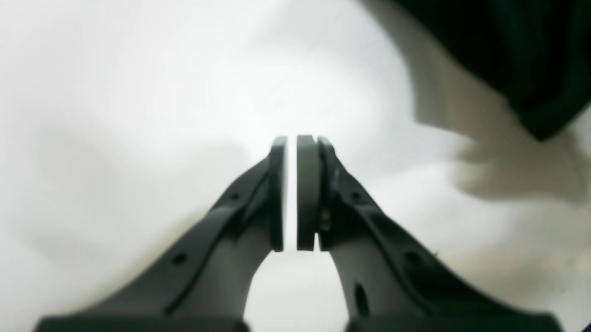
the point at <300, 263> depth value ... 0.184 metres.
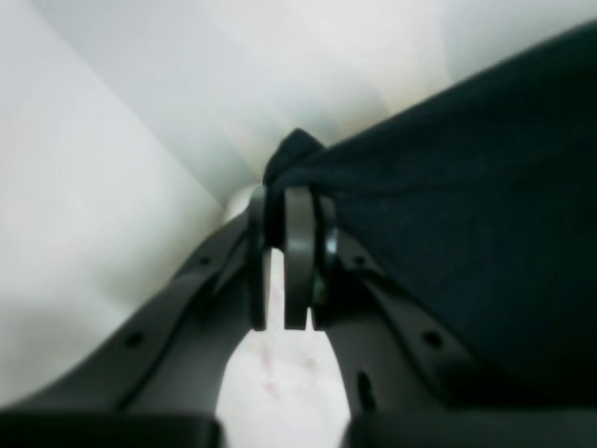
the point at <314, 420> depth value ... 0.399 metres.
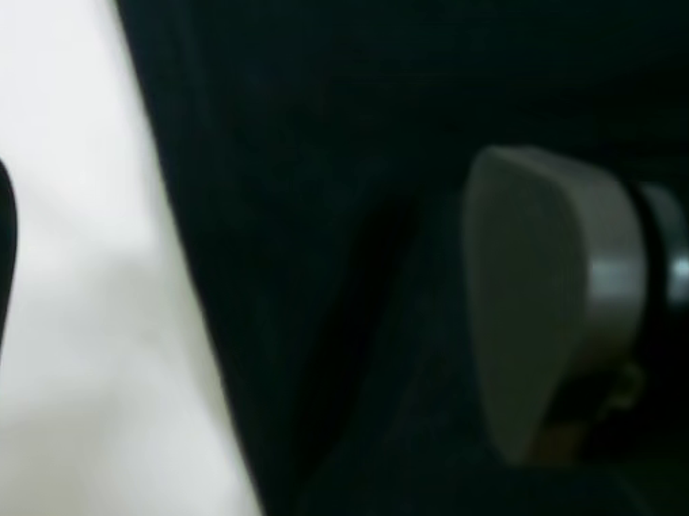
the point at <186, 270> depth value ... 0.199 metres.
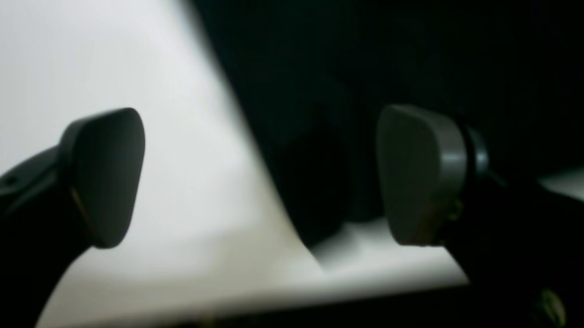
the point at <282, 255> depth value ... 0.176 metres.
